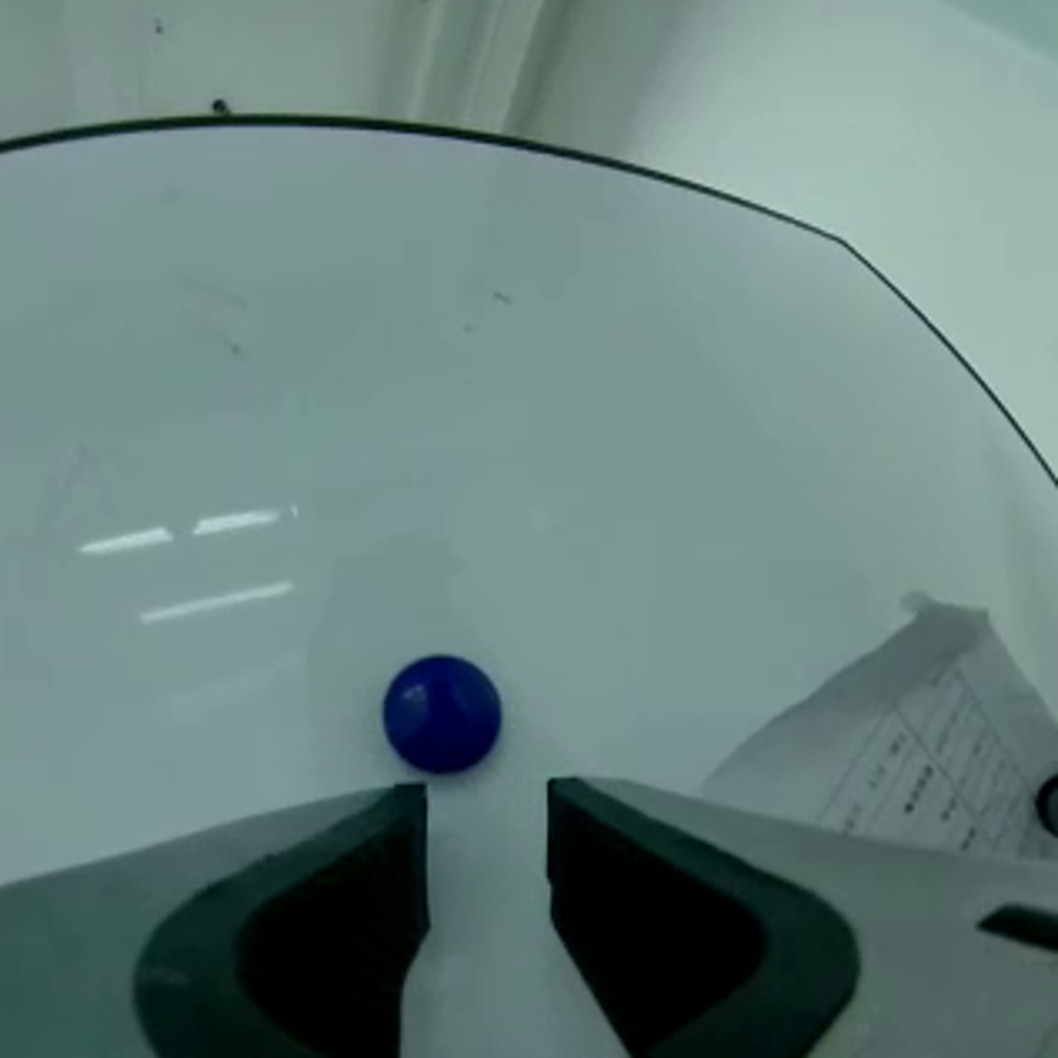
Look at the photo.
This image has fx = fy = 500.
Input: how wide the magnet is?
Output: 3 cm
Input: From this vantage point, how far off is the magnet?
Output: 11 cm
